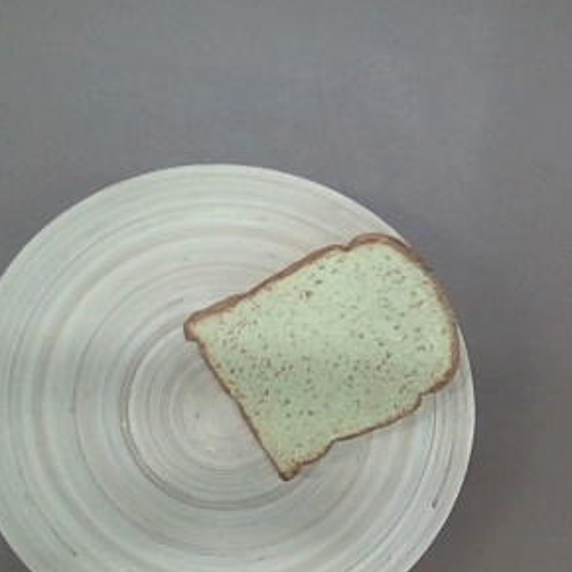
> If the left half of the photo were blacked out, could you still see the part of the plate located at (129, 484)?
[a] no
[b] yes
a
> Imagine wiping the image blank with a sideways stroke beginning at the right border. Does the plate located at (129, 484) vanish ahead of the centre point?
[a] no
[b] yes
a
